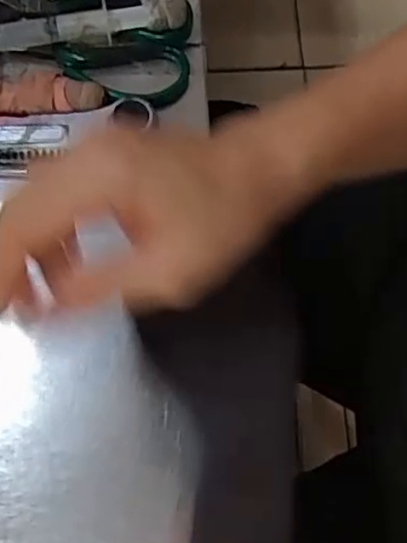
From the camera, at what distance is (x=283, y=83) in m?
1.37

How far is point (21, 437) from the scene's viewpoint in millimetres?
378

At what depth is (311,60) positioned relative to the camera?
139.8 cm

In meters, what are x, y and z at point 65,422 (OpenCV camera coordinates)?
(-0.079, 0.084, 0.379)

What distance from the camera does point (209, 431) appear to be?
289mm

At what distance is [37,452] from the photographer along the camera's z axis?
0.38m

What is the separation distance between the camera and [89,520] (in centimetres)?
36.8

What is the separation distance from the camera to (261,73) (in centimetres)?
135.4

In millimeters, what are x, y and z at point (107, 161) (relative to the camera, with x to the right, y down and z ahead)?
(-36, -41, 234)

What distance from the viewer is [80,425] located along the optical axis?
37.8cm

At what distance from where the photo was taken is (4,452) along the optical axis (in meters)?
0.38

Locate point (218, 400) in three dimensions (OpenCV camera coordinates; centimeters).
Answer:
(0.6, 5.5, 29.6)
